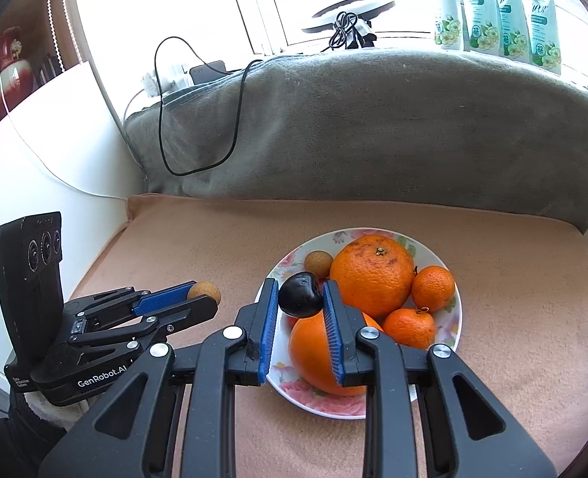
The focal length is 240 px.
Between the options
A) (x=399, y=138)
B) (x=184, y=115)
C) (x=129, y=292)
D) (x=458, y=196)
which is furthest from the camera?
(x=184, y=115)

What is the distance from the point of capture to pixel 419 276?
0.17 m

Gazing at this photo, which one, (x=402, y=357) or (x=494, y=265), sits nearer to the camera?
(x=402, y=357)

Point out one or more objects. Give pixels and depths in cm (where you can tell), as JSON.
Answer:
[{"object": "plate", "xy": [455, 315], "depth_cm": 15.5}, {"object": "black cable", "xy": [160, 123]}, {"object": "grey blanket", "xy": [374, 135], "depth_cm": 21.5}]

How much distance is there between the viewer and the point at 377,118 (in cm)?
20.1

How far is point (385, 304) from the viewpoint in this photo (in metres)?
0.17

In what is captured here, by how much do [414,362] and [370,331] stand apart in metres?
0.02

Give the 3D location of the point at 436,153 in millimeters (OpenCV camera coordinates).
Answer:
(146, -86, 204)

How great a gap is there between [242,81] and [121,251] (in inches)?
15.50

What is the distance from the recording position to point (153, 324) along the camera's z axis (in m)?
0.12

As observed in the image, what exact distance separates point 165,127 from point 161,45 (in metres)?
0.16

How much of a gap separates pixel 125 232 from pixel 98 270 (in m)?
0.11

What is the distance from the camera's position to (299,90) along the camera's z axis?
0.683ft

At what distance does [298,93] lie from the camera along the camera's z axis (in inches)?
8.27

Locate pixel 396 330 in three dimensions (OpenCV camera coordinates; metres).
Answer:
(0.073, 0.067, 0.154)

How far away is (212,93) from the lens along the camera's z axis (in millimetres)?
256

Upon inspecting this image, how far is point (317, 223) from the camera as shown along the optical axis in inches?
11.95

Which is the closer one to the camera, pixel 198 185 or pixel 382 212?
pixel 382 212
